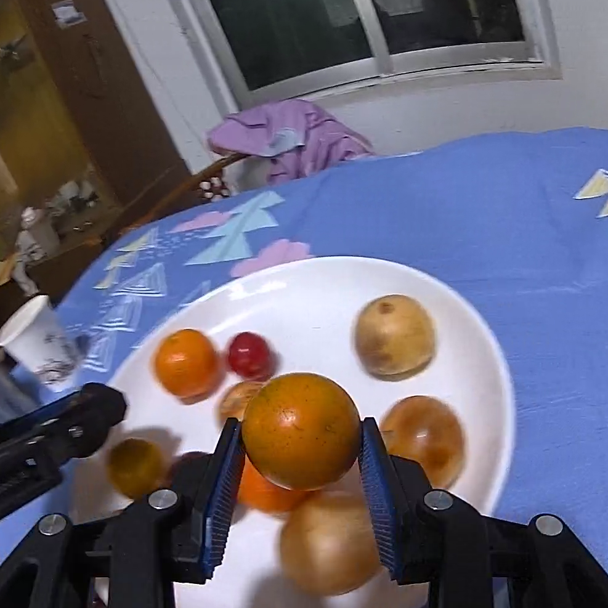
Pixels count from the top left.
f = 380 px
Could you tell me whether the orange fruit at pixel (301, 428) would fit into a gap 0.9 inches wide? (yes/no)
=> No
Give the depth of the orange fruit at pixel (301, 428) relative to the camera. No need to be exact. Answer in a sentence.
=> I'd estimate 4 inches.
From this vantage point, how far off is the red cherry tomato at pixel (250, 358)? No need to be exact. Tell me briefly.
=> Close to 9 inches.
